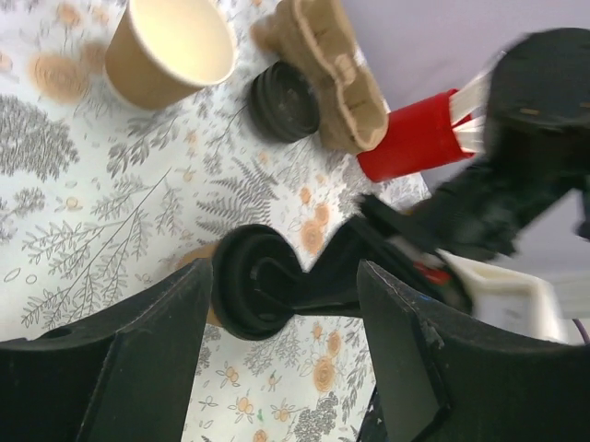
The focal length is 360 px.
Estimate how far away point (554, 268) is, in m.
0.792
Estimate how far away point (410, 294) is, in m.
0.103
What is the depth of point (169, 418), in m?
0.099
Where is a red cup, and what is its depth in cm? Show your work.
Location: (420, 142)
Opposite edges: (403, 108), (421, 171)
Span in pixels = √((421 − 403)² + (171 − 108)²) = 66 px
Physical span ≈ 9.8 cm
Distance from the camera = focal length × physical span / span in pixels = 360 × 9.8 / 66 = 53.5 cm
